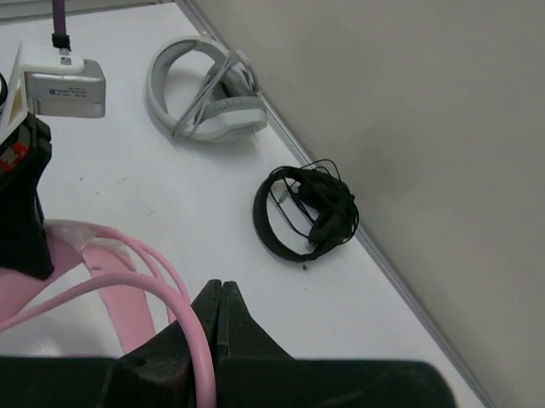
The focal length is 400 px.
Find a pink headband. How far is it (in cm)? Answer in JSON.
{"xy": [74, 241], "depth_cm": 28.1}
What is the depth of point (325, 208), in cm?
67.3
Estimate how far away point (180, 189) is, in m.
0.609
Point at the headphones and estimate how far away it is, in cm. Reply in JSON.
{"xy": [226, 110], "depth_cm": 59.5}
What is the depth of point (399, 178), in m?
0.667
